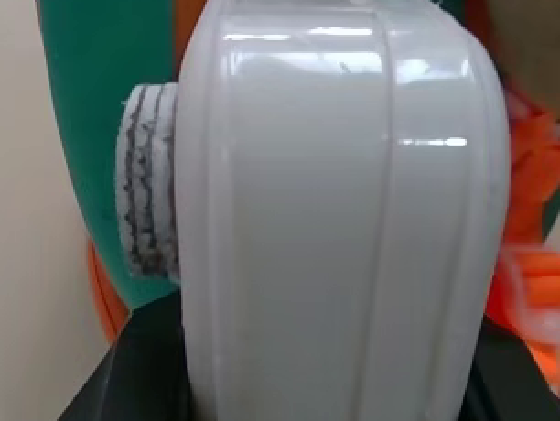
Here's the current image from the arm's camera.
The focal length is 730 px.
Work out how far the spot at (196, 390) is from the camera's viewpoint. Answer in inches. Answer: 2.5 inches
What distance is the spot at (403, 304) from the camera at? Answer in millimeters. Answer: 60 millimeters
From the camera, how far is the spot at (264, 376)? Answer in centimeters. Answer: 6.1 centimeters
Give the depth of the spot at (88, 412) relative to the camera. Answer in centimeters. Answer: 6.3 centimeters
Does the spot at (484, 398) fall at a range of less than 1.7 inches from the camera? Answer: No
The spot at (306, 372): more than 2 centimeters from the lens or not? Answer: Yes
